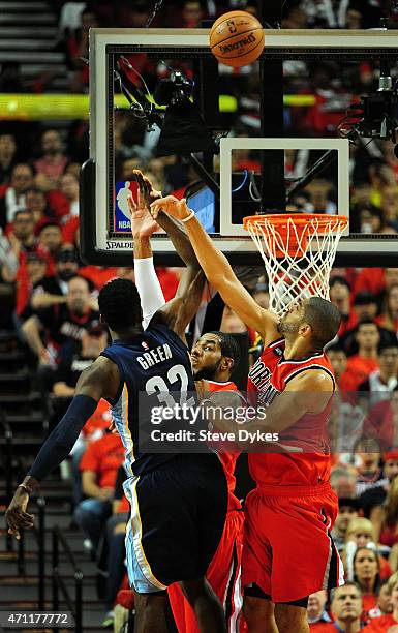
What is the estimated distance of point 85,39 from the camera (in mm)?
14367

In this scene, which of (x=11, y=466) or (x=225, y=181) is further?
(x=11, y=466)

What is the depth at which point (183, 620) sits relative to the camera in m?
6.50

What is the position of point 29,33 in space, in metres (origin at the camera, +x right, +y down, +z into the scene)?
(-2.02, -3.36, 16.20)

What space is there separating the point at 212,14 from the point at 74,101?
1.94 metres

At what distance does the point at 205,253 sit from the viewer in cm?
636

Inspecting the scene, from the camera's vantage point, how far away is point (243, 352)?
7121 mm

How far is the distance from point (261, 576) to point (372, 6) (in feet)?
26.0

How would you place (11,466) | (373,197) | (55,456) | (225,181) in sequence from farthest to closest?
1. (373,197)
2. (11,466)
3. (225,181)
4. (55,456)

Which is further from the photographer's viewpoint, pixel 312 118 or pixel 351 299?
pixel 312 118

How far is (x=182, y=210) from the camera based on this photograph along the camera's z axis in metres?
6.29

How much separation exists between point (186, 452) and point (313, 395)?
2.10ft

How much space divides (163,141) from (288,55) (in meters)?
0.79

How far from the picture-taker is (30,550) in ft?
33.5

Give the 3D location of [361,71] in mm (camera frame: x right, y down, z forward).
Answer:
(1743, -2626, 14625)

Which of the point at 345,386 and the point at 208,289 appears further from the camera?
the point at 345,386

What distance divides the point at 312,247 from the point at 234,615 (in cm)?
185

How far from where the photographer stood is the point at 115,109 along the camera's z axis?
7.11 metres

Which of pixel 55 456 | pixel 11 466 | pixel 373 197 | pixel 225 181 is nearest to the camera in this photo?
pixel 55 456

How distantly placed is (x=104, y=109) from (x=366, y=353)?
471cm

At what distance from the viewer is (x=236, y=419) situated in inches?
246

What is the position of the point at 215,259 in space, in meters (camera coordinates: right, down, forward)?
(0.08, -0.27, 6.36)

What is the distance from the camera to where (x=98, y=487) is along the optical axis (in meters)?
10.1
